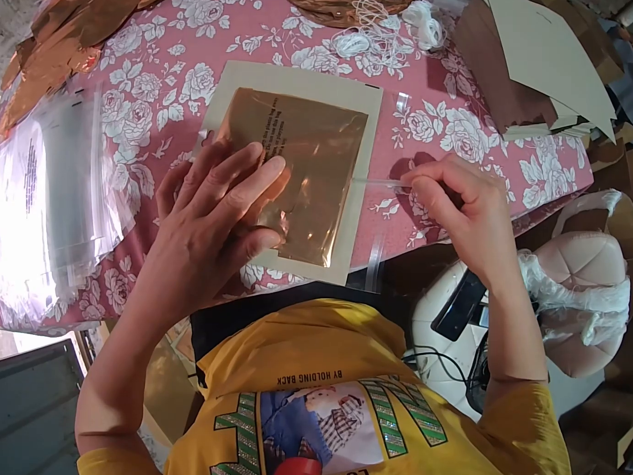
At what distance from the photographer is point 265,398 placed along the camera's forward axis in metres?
0.209

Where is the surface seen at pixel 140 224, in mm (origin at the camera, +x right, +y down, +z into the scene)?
(-164, -11, 226)

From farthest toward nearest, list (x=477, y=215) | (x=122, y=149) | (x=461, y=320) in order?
1. (x=461, y=320)
2. (x=122, y=149)
3. (x=477, y=215)

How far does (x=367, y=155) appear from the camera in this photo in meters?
0.247

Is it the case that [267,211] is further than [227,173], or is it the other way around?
[267,211]

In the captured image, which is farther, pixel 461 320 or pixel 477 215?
pixel 461 320

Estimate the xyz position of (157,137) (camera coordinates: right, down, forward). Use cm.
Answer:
(-15.9, -9.8, 23.6)

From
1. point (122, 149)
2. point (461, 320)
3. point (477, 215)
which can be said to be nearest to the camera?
point (477, 215)

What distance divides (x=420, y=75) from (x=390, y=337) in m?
0.391

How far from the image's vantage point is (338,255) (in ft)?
0.773

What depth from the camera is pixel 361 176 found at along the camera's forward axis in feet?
0.802

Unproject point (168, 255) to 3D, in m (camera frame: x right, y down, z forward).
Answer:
(-0.110, 0.014, 0.188)

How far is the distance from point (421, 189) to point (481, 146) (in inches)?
4.66

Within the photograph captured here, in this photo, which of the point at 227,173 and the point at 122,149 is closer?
the point at 227,173

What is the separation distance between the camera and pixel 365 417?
0.186 metres

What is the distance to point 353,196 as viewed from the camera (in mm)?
242

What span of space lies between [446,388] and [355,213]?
1.985ft

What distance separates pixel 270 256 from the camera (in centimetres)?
23.8

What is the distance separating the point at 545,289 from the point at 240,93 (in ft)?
2.507

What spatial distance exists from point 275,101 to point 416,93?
14.7cm

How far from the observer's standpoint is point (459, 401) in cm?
57.4

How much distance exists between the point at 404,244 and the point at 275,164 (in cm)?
13.3

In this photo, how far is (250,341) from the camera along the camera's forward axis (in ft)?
1.226
